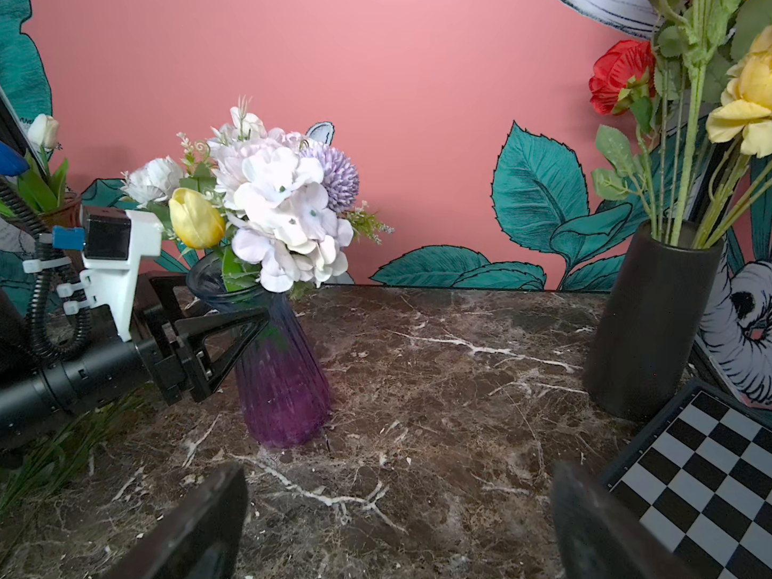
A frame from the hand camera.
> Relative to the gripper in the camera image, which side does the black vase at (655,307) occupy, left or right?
Right
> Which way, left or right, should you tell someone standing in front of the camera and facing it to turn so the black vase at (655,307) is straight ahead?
Left
